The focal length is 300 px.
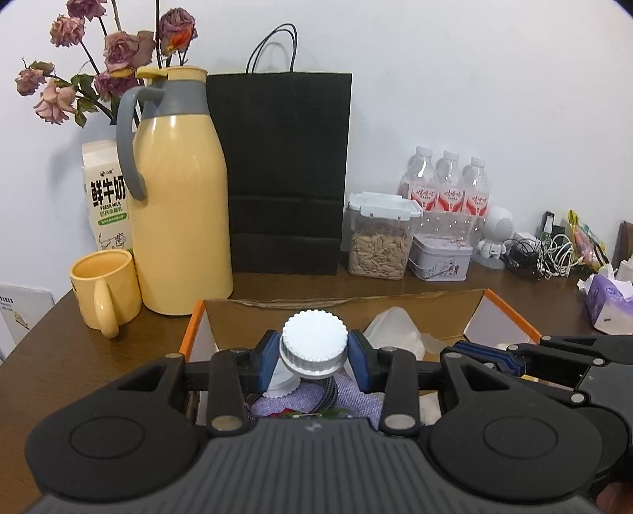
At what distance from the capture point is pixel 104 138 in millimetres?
477

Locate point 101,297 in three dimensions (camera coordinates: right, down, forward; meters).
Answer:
(-0.237, 0.037, 0.265)

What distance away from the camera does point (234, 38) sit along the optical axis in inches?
16.64

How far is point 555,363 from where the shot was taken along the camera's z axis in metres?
0.124

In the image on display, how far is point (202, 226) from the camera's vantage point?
336 millimetres

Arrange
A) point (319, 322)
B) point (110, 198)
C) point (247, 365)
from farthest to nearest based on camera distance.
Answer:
point (110, 198), point (319, 322), point (247, 365)

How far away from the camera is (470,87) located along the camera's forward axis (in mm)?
475

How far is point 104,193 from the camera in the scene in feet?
1.187

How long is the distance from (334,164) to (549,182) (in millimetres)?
593

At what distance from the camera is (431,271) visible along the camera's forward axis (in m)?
0.485

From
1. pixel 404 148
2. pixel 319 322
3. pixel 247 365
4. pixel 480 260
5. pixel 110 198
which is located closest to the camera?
pixel 247 365

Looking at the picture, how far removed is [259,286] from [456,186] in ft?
1.396

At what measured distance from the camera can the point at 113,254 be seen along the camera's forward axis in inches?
13.73

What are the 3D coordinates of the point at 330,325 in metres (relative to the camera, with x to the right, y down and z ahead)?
(0.008, 0.031, 0.146)

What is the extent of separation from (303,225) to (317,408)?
31.4 centimetres

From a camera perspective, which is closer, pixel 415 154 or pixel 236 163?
pixel 236 163

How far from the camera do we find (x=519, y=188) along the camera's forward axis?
0.569 metres

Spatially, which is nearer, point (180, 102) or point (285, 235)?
point (180, 102)

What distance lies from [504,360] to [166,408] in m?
0.169

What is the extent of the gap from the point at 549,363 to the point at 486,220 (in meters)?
0.506

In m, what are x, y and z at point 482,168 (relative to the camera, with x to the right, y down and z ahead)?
(0.346, -0.198, 0.517)

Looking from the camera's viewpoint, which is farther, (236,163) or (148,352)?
(236,163)

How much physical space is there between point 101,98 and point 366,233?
511 millimetres
